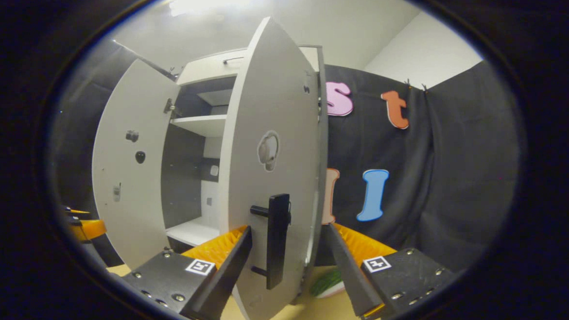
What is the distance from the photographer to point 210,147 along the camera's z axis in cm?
72.7

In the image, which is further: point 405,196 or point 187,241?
point 405,196

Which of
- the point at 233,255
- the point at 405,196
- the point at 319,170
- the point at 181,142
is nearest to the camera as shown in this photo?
the point at 233,255

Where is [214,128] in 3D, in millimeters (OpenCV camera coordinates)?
(-271, -137, 549)

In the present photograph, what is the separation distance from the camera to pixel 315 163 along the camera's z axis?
1.175 feet

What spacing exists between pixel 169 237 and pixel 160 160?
324mm

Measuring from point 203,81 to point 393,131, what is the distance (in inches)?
36.46

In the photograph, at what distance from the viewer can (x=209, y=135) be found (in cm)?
67.5

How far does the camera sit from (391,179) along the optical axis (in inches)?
27.23

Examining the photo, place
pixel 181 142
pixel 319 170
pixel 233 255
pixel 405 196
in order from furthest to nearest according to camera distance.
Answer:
pixel 405 196
pixel 181 142
pixel 319 170
pixel 233 255

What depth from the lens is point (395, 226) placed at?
677mm

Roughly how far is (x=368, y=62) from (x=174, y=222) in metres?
2.438

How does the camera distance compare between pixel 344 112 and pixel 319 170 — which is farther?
pixel 344 112

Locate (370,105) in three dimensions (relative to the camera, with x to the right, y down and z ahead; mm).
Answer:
(466, -341, 708)

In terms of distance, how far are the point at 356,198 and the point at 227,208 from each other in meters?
0.751

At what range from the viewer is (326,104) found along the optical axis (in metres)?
0.373

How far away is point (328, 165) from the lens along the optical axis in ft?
2.432

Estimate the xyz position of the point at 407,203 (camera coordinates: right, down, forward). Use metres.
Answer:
(0.707, 0.283, 0.654)

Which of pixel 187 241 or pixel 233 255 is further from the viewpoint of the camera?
pixel 187 241

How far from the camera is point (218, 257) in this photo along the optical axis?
82mm

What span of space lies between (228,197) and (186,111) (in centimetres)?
58.0

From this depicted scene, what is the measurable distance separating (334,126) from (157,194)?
32.60 inches

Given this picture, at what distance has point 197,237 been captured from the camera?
1.452 feet
